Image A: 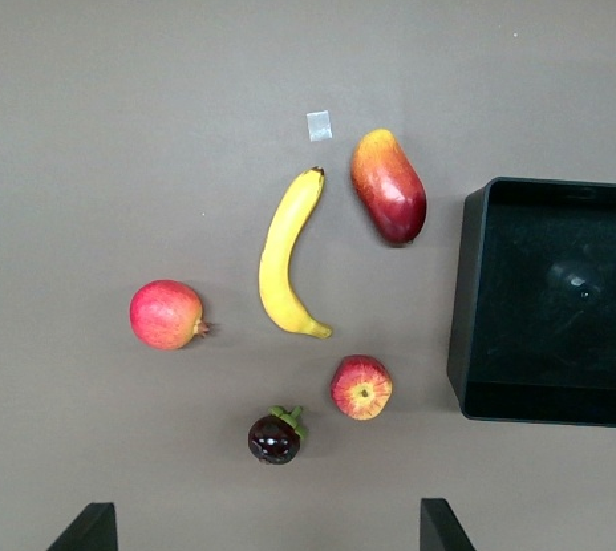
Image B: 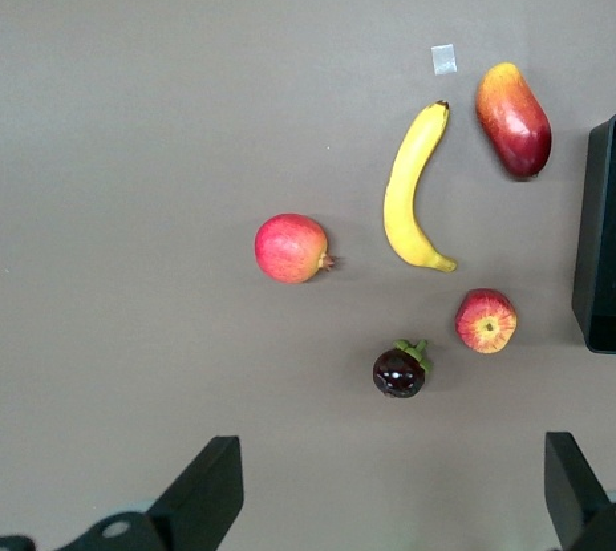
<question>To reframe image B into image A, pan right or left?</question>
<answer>Right.</answer>
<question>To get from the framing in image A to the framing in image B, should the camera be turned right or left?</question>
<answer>Left.</answer>
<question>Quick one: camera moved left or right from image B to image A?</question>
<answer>Right.</answer>
